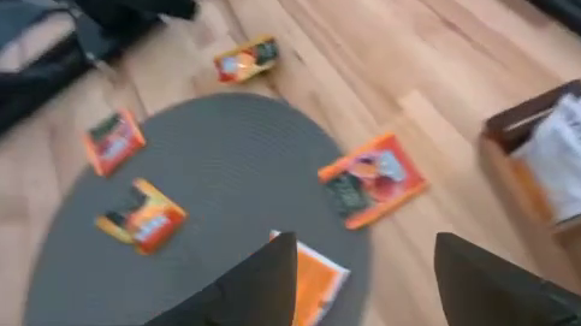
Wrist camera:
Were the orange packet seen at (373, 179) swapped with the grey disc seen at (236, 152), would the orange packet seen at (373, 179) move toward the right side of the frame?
No
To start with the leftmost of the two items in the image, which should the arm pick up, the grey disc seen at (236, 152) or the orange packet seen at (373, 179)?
The grey disc
